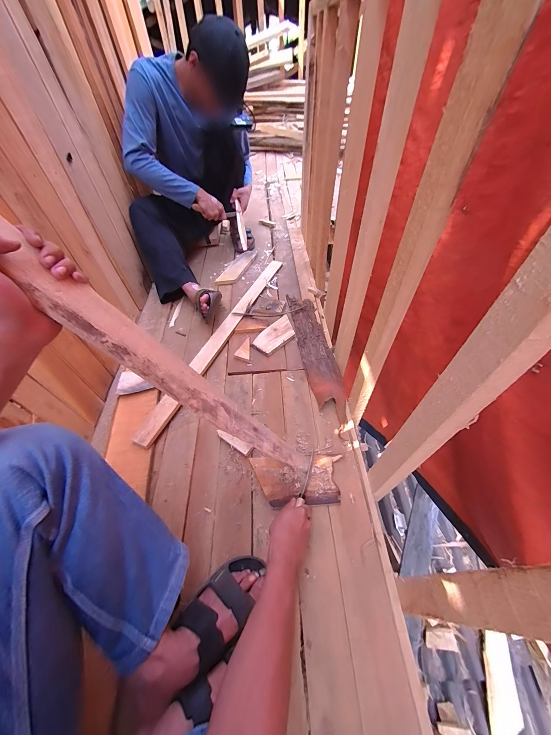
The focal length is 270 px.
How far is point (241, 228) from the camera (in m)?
1.161
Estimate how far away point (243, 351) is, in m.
0.907
